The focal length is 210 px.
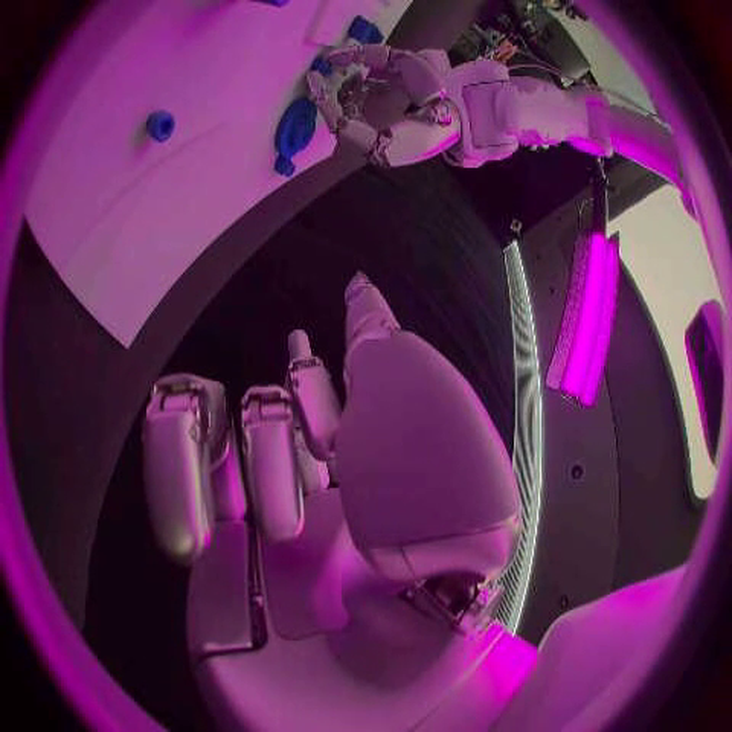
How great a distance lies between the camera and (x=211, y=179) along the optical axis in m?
0.124

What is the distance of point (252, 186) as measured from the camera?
0.614 ft

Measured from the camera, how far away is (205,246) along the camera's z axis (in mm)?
175

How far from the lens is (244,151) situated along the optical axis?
138mm

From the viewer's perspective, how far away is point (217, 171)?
0.125 meters

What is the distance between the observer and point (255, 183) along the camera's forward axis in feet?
0.618

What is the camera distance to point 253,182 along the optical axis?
0.184 m

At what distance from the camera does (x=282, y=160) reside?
192mm
